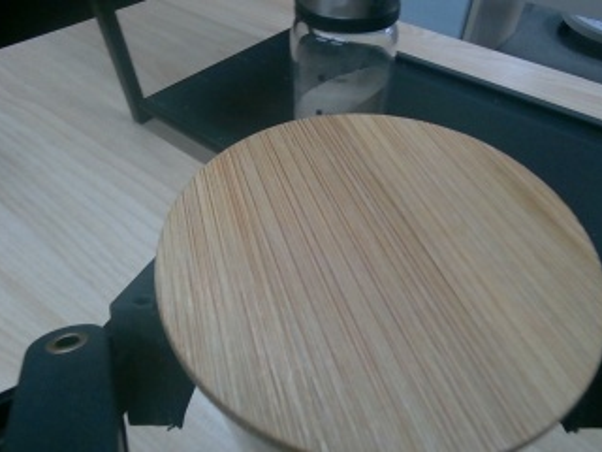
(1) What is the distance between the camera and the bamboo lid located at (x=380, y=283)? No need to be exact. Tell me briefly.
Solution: I'd estimate 7 centimetres.
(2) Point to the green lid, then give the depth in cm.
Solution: I can't find the green lid in this picture.
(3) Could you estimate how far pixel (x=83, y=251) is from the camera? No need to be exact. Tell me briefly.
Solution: Estimated at 22 centimetres.
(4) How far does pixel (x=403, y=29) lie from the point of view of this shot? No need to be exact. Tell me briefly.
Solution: Roughly 40 centimetres.
